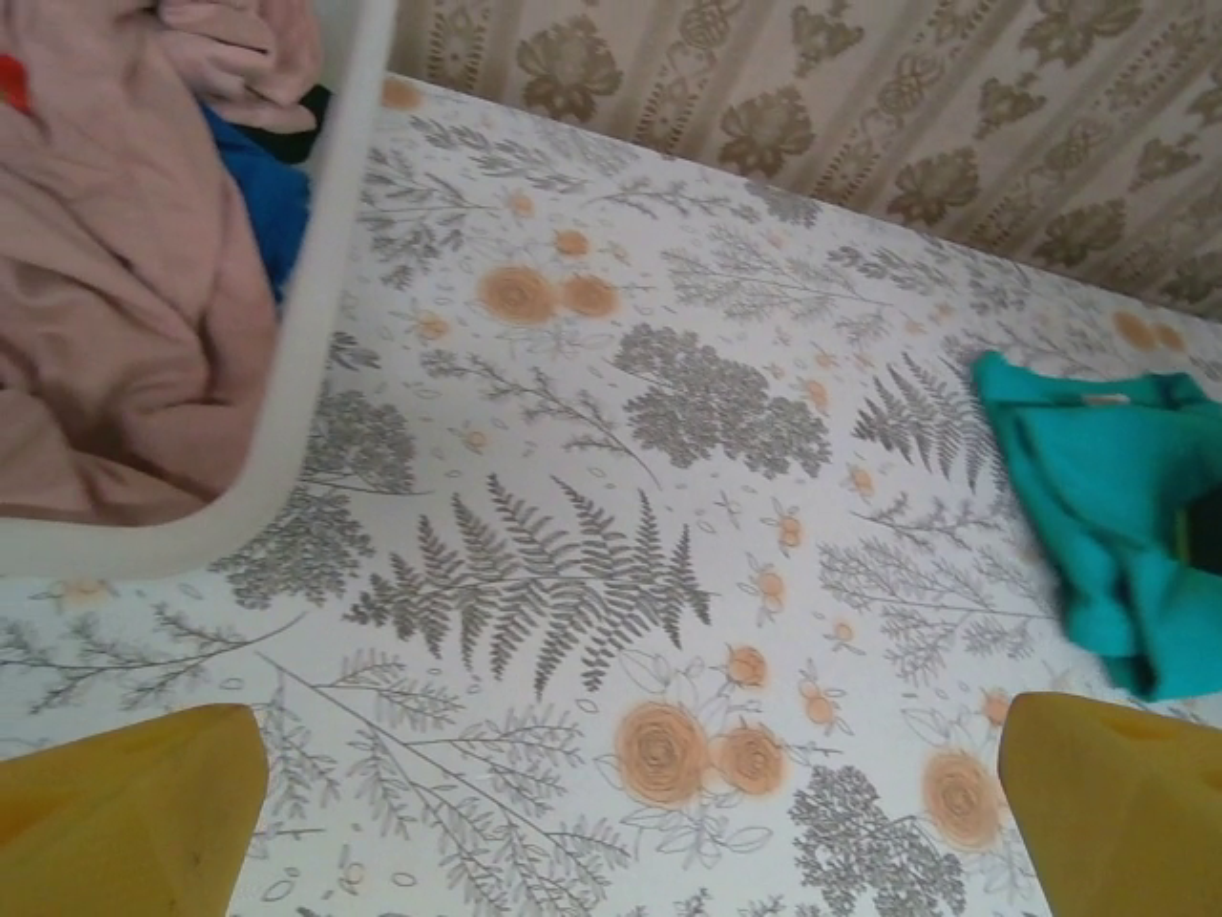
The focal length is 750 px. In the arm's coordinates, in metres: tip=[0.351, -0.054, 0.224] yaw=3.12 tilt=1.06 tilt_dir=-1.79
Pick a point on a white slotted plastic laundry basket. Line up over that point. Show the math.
White slotted plastic laundry basket: at (125, 545)
Spot straight below the gripper: (434, 862)
Offset right in the image ≈ -0.094 m
Offset up in the image ≈ 0.059 m
Image right, in the arm's axes = (cos(yaw), sin(yaw)) = (cos(3.12), sin(3.12)) = (-1.000, 0.022)
Image up, in the arm's axes = (-sin(yaw), cos(yaw)) = (-0.022, -1.000)
Move = offset right × image right + offset up × image up = -0.094 × (-1.000, 0.022) + 0.059 × (-0.022, -1.000) = (0.093, -0.061) m
Goal = tip + move = (0.351, -0.054) + (0.093, -0.061) = (0.444, -0.115) m
Length of the move = √(0.093² + (-0.061)²) = 0.111 m
Lined up already (within 0.02 m)? 0.111 ≥ 0.02, so no
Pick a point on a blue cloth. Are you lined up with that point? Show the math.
Blue cloth: at (273, 190)
Spot straight below the gripper: (434, 862)
Offset right in the image ≈ -0.096 m
Offset up in the image ≈ 0.209 m
Image right, in the arm's axes = (cos(yaw), sin(yaw)) = (cos(3.12), sin(3.12)) = (-1.000, 0.022)
Image up, in the arm's axes = (-sin(yaw), cos(yaw)) = (-0.022, -1.000)
Move = offset right × image right + offset up × image up = -0.096 × (-1.000, 0.022) + 0.209 × (-0.022, -1.000) = (0.091, -0.211) m
Goal = tip + move = (0.351, -0.054) + (0.091, -0.211) = (0.442, -0.265) m
Length of the move = √(0.091² + (-0.211)²) = 0.230 m
Lined up (within 0.02 m)? 0.230 ≥ 0.02, so no
